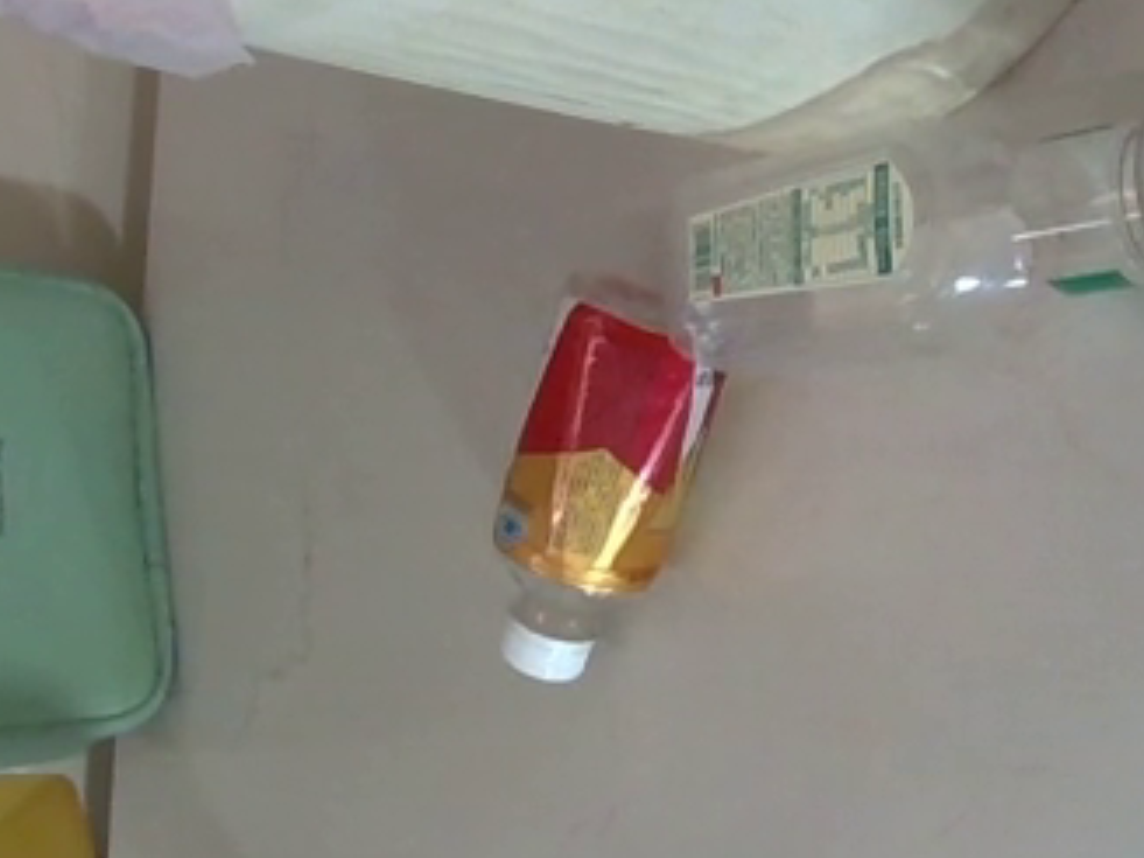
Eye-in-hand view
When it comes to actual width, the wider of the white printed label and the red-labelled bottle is the red-labelled bottle.
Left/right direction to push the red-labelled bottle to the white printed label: right.
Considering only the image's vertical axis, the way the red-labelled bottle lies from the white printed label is down.
